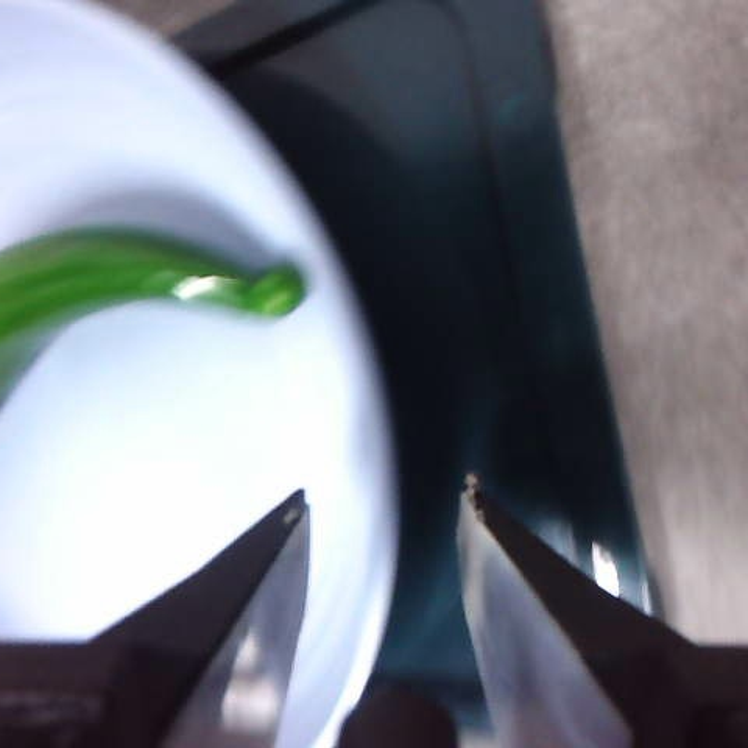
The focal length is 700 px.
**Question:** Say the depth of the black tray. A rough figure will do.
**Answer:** 139 millimeters.

